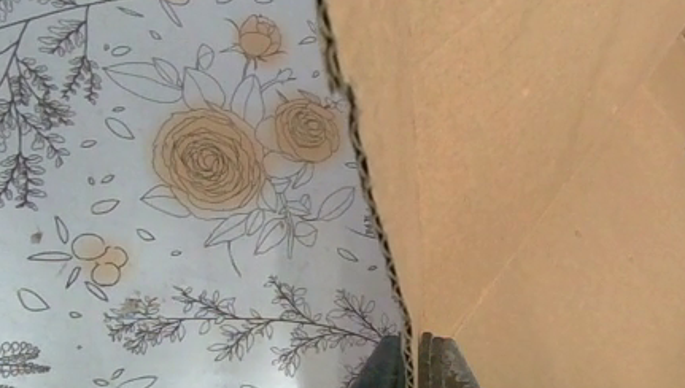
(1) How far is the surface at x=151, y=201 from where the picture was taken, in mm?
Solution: That's 236 mm.
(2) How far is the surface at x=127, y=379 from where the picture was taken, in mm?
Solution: That's 213 mm.
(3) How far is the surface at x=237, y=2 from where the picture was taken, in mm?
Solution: That's 277 mm.
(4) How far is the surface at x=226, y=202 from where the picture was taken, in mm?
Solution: That's 247 mm.
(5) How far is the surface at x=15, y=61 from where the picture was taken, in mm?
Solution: That's 233 mm.
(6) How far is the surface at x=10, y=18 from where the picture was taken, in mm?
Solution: That's 238 mm.
